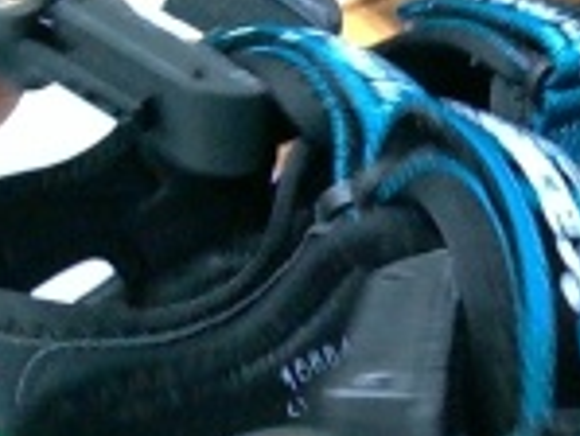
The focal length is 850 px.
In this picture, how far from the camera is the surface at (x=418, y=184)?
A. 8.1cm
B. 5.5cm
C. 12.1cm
C
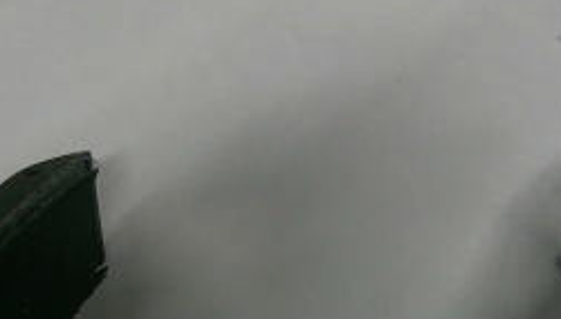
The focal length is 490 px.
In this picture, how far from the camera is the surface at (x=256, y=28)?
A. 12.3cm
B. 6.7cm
A
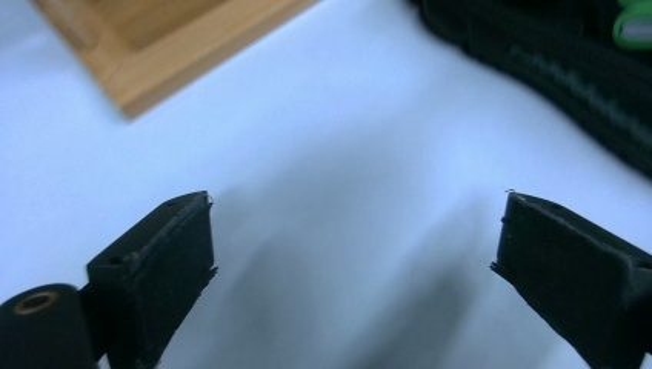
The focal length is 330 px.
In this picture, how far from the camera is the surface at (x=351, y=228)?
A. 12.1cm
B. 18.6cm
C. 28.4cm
A
